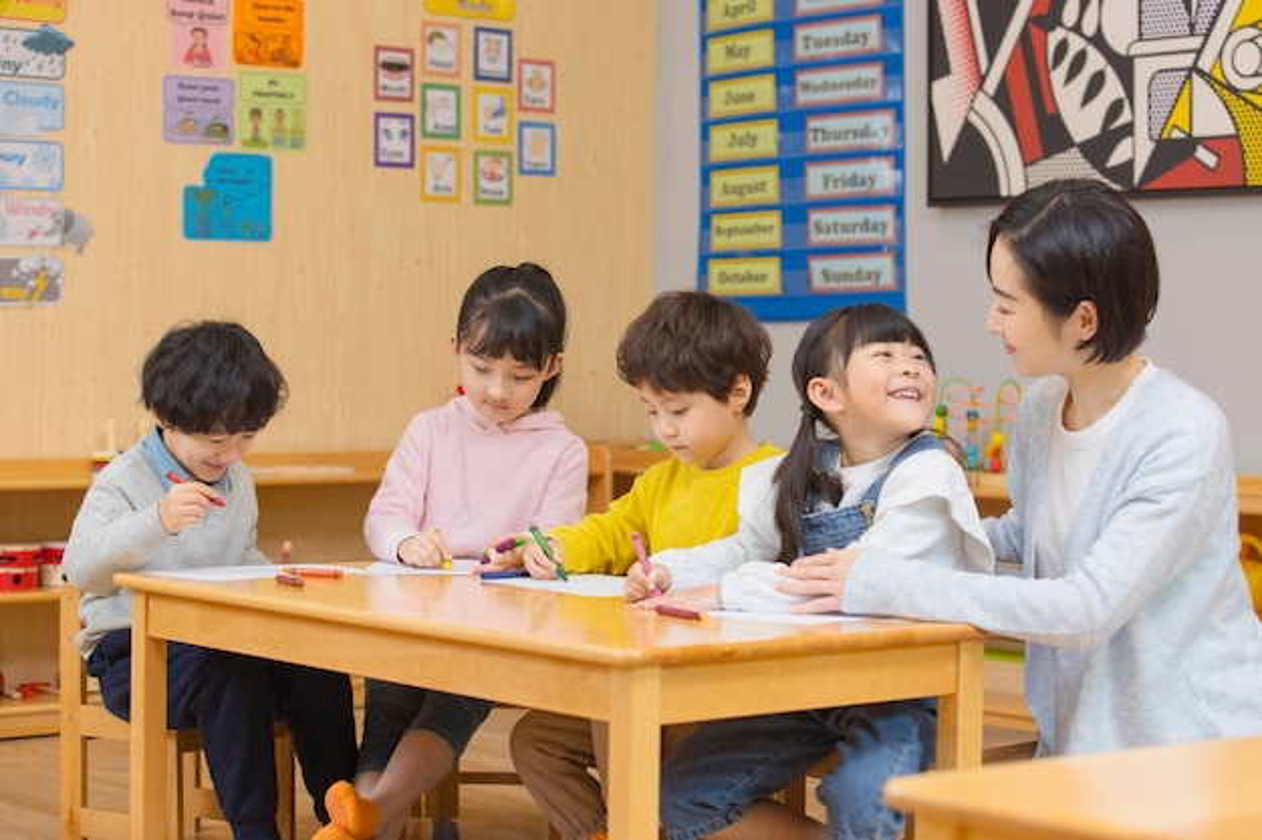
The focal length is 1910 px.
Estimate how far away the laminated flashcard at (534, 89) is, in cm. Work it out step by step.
Edges: (536, 60), (536, 112)
Real size ≈ 15.0 cm
Size in the image = 112 − 60 = 52 px
Depth = focal length × real size / size in the image = 1910 × 15.0 / 52 = 551.0 cm
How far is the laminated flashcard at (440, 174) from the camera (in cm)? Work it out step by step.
Edges: (440, 147), (440, 201)
Real size ≈ 15.2 cm
Size in the image = 201 − 147 = 54 px
Depth = focal length × real size / size in the image = 1910 × 15.2 / 54 = 537.6 cm
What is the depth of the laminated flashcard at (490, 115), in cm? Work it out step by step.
Edges: (492, 88), (492, 142)
Real size ≈ 15.4 cm
Size in the image = 142 − 88 = 54 px
Depth = focal length × real size / size in the image = 1910 × 15.4 / 54 = 544.7 cm
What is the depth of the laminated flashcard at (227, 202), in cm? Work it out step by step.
Edges: (182, 197), (272, 197)
Real size ≈ 23.6 cm
Size in the image = 272 − 182 = 90 px
Depth = focal length × real size / size in the image = 1910 × 23.6 / 90 = 500.8 cm
